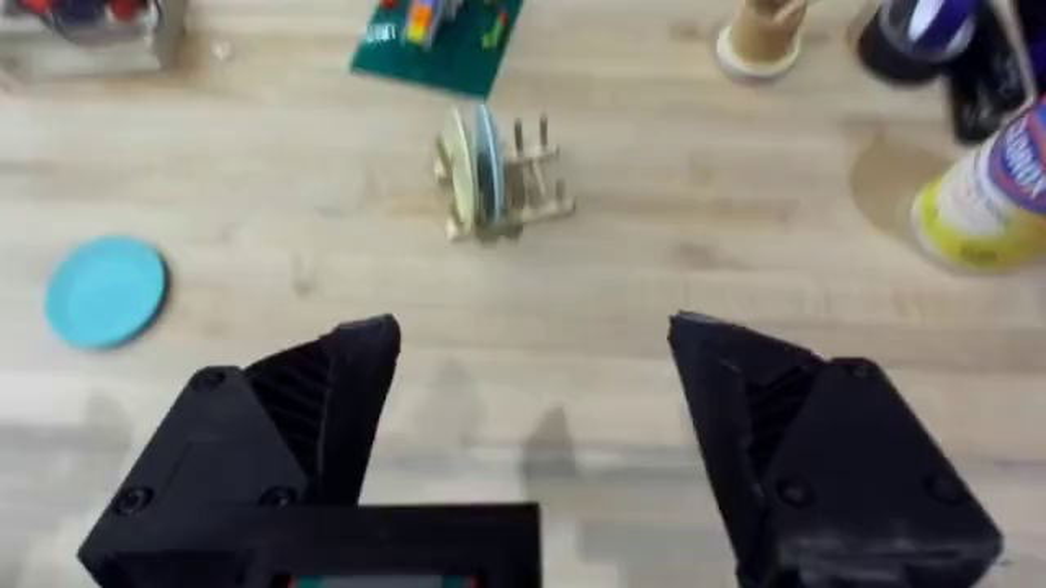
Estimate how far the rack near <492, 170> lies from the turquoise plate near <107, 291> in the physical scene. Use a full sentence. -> Taking depth into account, the turquoise plate near <107, 291> and the rack near <492, 170> are 40.6 cm apart.
